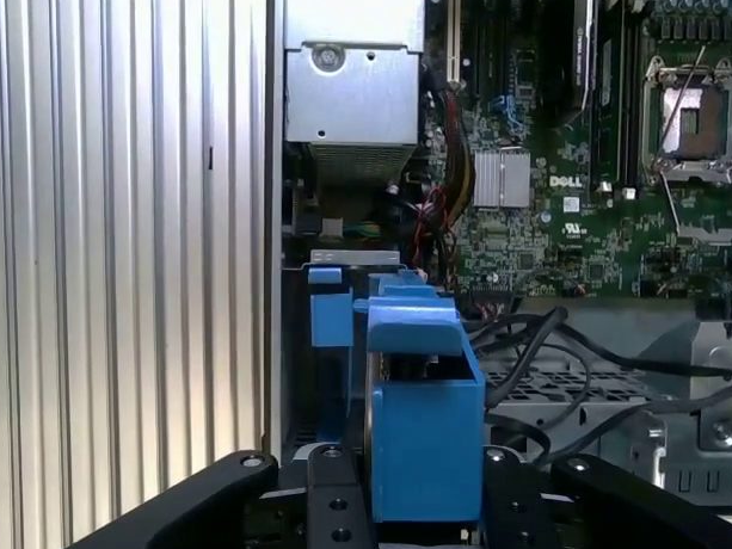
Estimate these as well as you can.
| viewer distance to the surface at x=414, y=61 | 23 cm |
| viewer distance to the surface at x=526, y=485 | 10 cm |
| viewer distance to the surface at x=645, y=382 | 34 cm |
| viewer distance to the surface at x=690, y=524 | 8 cm |
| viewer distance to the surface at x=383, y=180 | 32 cm |
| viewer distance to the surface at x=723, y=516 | 31 cm |
